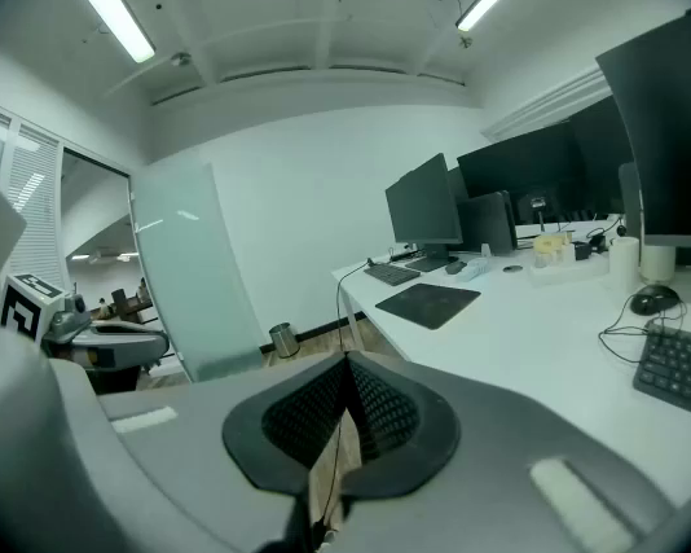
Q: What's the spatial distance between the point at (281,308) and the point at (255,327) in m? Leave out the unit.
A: 0.35
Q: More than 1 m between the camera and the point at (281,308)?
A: Yes
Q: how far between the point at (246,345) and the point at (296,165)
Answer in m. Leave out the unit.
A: 2.01
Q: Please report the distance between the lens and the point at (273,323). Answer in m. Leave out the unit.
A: 2.04
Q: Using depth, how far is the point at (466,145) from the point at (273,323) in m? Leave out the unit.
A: 3.60
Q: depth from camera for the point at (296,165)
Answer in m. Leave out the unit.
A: 1.89
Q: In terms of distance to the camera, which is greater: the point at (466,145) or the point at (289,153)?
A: point at (466,145)
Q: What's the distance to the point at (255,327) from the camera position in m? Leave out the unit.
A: 2.00
